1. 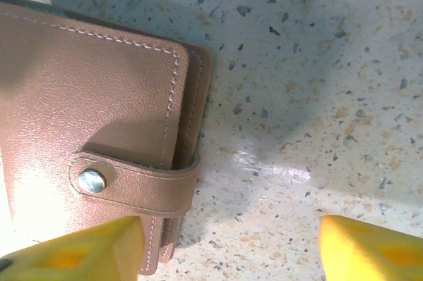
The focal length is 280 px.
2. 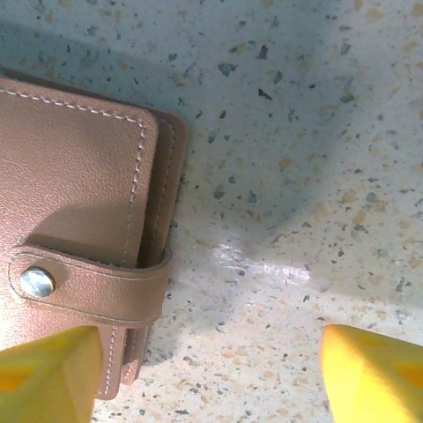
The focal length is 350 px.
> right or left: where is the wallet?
left
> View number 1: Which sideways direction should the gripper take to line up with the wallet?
left
